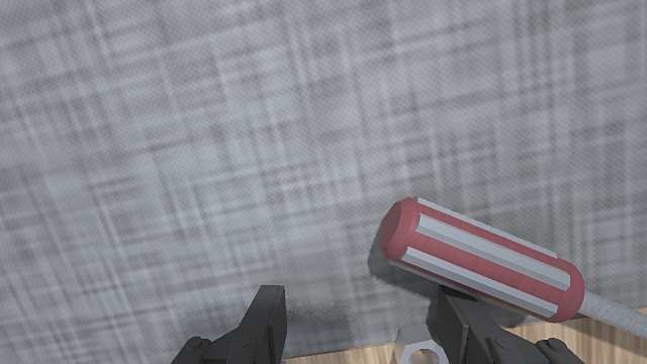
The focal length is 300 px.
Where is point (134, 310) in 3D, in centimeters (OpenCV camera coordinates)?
(-8.8, 6.0, 13.9)

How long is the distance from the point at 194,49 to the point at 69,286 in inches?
4.86

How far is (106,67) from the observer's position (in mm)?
115

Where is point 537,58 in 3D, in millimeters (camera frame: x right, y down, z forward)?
(78, -45, 108)

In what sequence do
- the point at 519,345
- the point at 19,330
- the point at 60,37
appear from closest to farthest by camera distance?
1. the point at 519,345
2. the point at 60,37
3. the point at 19,330

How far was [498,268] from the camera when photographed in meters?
0.10

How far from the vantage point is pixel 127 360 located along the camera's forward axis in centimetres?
14.6

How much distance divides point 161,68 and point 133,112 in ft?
0.07

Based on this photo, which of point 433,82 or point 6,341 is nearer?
point 433,82

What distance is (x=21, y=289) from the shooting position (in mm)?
139

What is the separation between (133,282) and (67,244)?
3.4 cm

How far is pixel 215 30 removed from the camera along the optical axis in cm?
11.0

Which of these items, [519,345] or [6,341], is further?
[6,341]

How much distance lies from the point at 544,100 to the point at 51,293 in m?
0.23

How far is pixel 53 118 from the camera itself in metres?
0.12

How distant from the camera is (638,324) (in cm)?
10.9

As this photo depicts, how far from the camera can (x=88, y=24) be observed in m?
0.11
